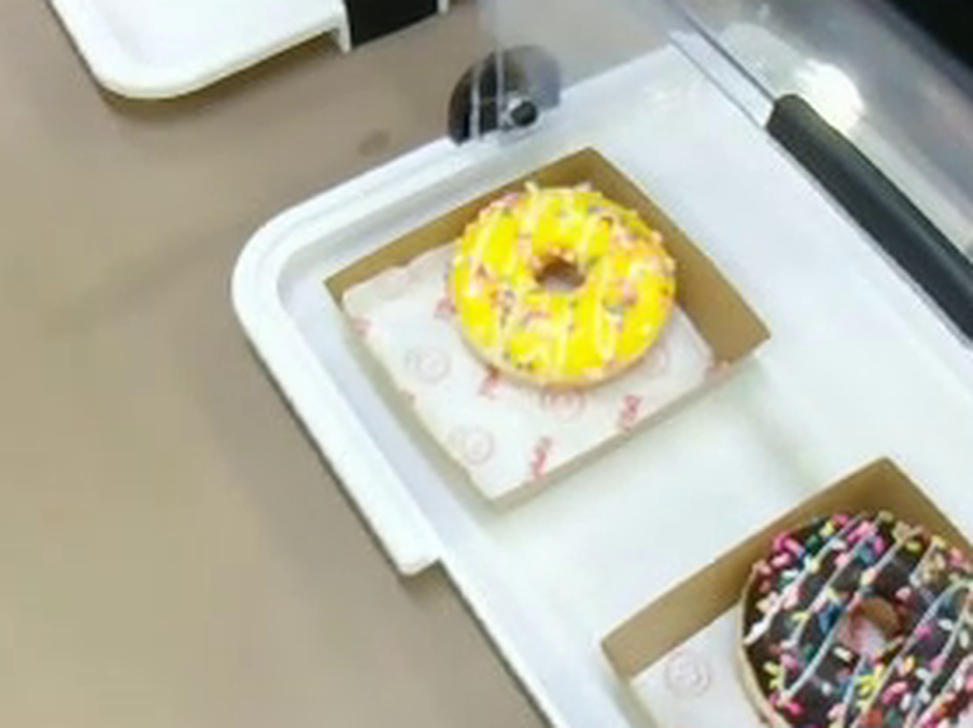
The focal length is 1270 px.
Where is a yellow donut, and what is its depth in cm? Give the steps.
Position in the image: (565, 285)
Endpoints: (449, 287), (673, 287)
Apparent size = 673 − 449 = 224 px
Physical size ≈ 9.4 cm
Distance from the camera = focal length × physical size ÷ apparent size = 1270 × 9.4 ÷ 224 = 53.3 cm
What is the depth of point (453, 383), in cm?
52.9
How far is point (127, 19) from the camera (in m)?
0.640
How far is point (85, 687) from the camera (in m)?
0.471
